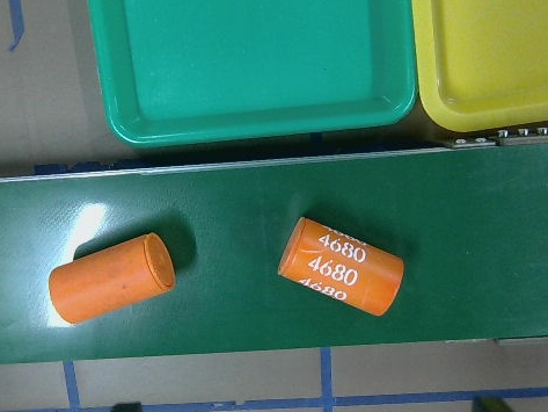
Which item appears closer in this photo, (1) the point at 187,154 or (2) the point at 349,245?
(2) the point at 349,245

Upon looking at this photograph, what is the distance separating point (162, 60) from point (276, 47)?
0.095m

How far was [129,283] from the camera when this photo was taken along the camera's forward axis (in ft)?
1.281

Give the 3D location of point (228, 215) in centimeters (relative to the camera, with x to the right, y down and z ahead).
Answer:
(-3.4, 0.7, 40.9)

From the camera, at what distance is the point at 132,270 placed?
390 mm

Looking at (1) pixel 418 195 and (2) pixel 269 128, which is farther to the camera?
(2) pixel 269 128

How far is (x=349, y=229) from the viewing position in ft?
1.345

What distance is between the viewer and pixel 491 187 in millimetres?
400

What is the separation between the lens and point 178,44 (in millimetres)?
446

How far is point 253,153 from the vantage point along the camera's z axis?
46.5cm

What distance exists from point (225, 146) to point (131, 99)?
0.087m

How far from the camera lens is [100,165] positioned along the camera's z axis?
1.544ft

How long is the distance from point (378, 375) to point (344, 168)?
0.723 feet

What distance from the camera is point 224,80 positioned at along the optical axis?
0.452 m

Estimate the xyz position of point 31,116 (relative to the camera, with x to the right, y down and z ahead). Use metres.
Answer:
(-0.209, -0.077, 0.463)

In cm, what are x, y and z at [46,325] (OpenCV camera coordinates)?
(-18.3, 9.6, 42.9)

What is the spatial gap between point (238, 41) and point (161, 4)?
6.8cm

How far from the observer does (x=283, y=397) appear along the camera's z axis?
0.513 m

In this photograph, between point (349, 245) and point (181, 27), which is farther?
point (181, 27)

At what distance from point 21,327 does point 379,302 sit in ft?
0.932

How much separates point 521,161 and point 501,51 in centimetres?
10.6
